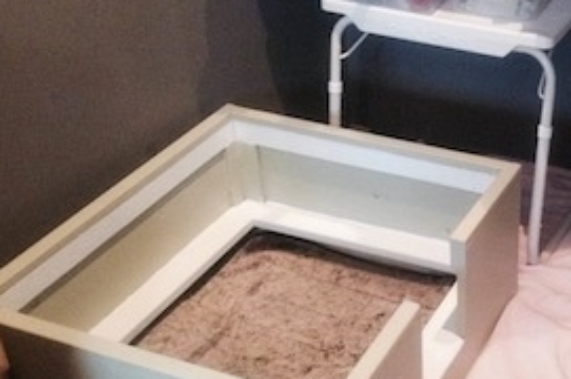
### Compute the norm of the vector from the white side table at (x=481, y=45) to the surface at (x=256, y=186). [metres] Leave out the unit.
0.56

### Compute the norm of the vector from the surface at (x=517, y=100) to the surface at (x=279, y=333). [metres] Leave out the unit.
0.83

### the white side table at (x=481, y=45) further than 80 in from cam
yes

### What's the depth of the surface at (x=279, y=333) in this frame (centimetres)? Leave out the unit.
251

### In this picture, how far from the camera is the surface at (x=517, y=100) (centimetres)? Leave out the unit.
303

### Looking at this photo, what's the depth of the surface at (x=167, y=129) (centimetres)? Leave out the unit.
259

